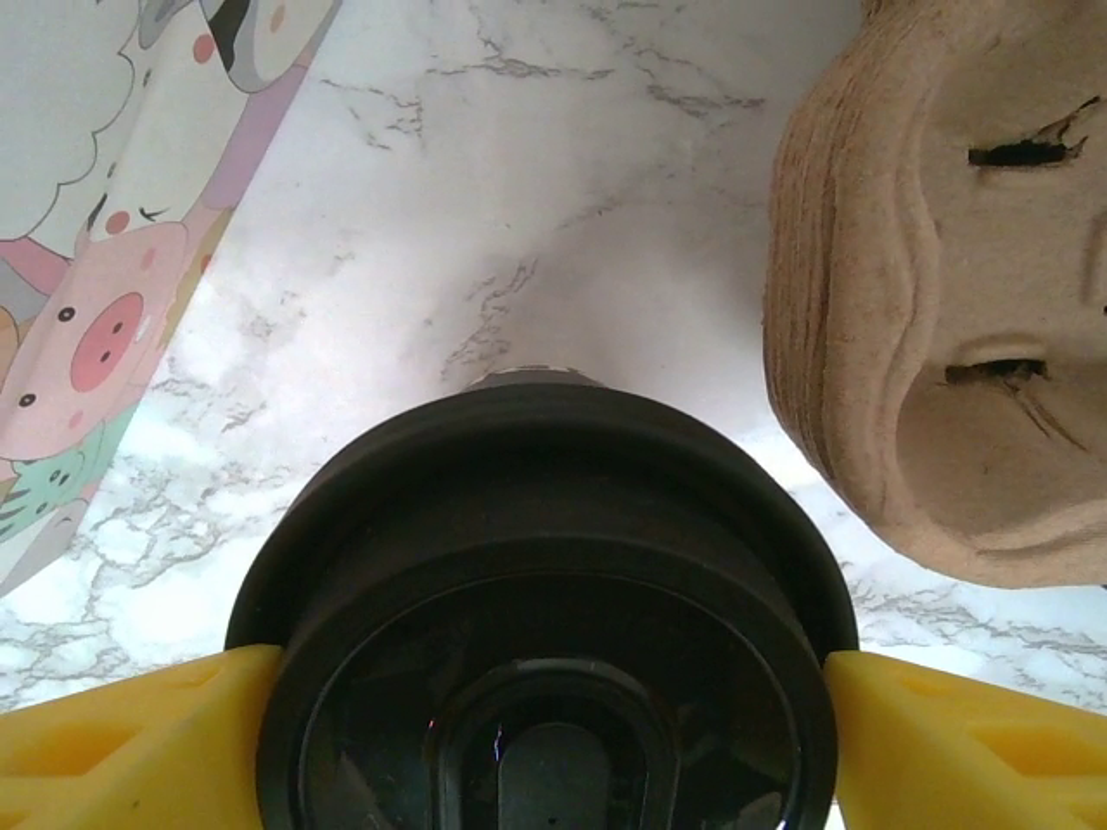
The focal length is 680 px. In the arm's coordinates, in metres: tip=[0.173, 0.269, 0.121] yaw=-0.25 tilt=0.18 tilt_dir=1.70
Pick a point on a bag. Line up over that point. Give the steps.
Bag: at (104, 225)
Where the gripper would land: (556, 679)
Gap right in the picture ≈ -0.095 m
Gap up in the picture ≈ 0.060 m
Picture right, in the arm's axes = (cos(yaw), sin(yaw)) = (cos(-0.25), sin(-0.25)) = (0.969, -0.247)
Picture up, in the arm's axes = (-sin(yaw), cos(yaw)) = (0.247, 0.969)
Move = gap right * picture right + gap up * picture up = -0.095 * (0.969, -0.247) + 0.060 * (0.247, 0.969) = (-0.077, 0.082) m
Target = tip + move = (0.173, 0.269) + (-0.077, 0.082) = (0.096, 0.351) m
Distance to move = sqrt((-0.077)^2 + 0.082^2) = 0.112 m
Lined up before moving (within 0.02 m)? 0.112 >= 0.02, so no
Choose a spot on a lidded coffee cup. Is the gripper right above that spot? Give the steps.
Lidded coffee cup: at (554, 588)
Where the gripper would land: (556, 679)
Gap right in the picture ≈ 0.000 m
Gap up in the picture ≈ 0.019 m
Picture right, in the arm's axes = (cos(yaw), sin(yaw)) = (cos(-0.25), sin(-0.25)) = (0.969, -0.247)
Picture up, in the arm's axes = (-sin(yaw), cos(yaw)) = (0.247, 0.969)
Move = gap right * picture right + gap up * picture up = 0.000 * (0.969, -0.247) + 0.019 * (0.247, 0.969) = (0.005, 0.018) m
Target = tip + move = (0.173, 0.269) + (0.005, 0.018) = (0.178, 0.287) m
Distance to move = sqrt(0.005^2 + 0.018^2) = 0.019 m
Lined up (within 0.02 m)? 0.019 < 0.02, so yes
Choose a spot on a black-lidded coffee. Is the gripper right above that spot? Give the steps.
Black-lidded coffee: at (550, 519)
Where the gripper would land: (556, 679)
Gap right in the picture ≈ -0.001 m
Gap up in the picture ≈ 0.028 m
Picture right, in the arm's axes = (cos(yaw), sin(yaw)) = (cos(-0.25), sin(-0.25)) = (0.969, -0.247)
Picture up, in the arm's axes = (-sin(yaw), cos(yaw)) = (0.247, 0.969)
Move = gap right * picture right + gap up * picture up = -0.001 * (0.969, -0.247) + 0.028 * (0.247, 0.969) = (0.006, 0.027) m
Target = tip + move = (0.173, 0.269) + (0.006, 0.027) = (0.179, 0.296) m
Distance to move = sqrt(0.006^2 + 0.027^2) = 0.028 m
Lined up (within 0.02 m)? 0.028 >= 0.02, so no
